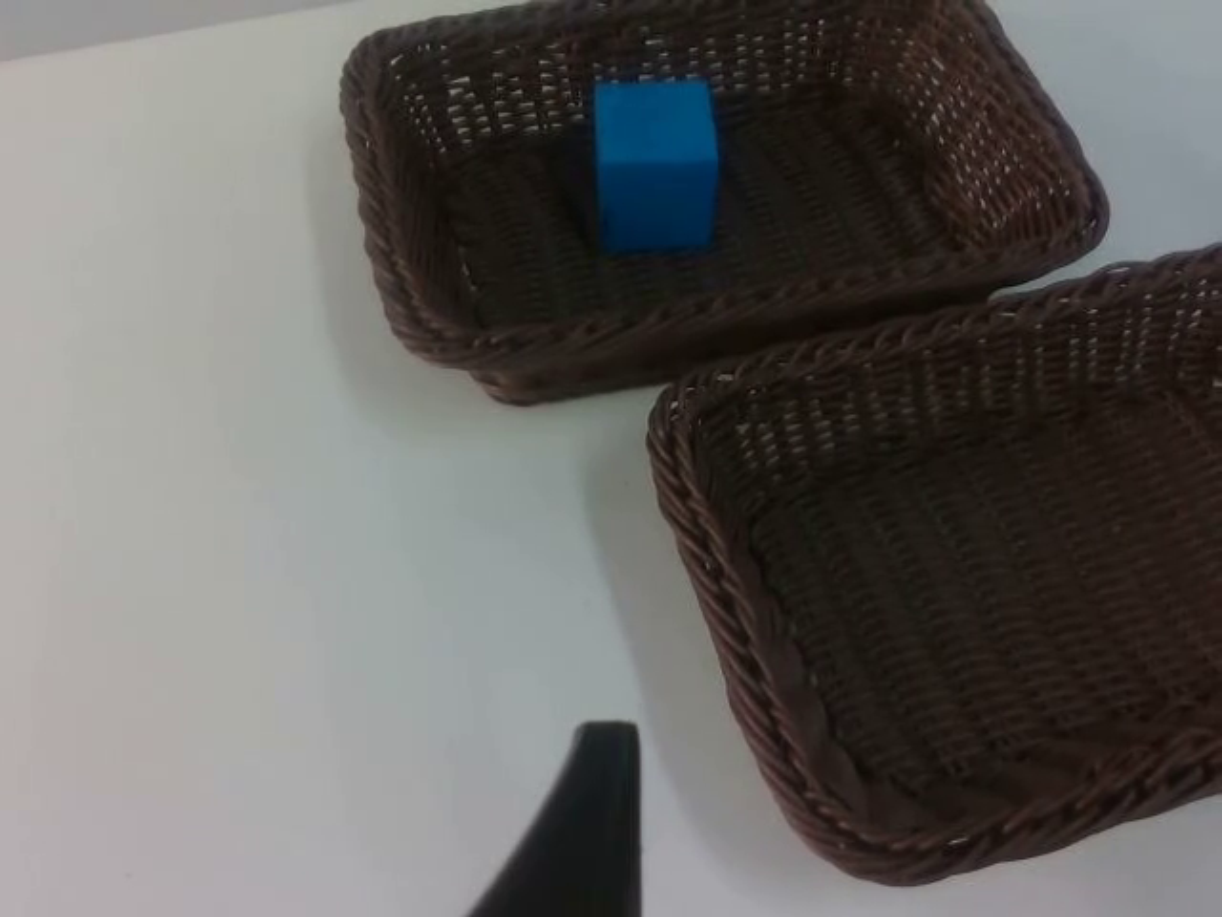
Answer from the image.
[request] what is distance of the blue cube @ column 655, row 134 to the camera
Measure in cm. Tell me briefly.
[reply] From the lens, the blue cube @ column 655, row 134 is about 48.4cm away.
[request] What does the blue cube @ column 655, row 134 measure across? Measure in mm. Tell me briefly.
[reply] To grasp the blue cube @ column 655, row 134, the gripper must open about 49mm.
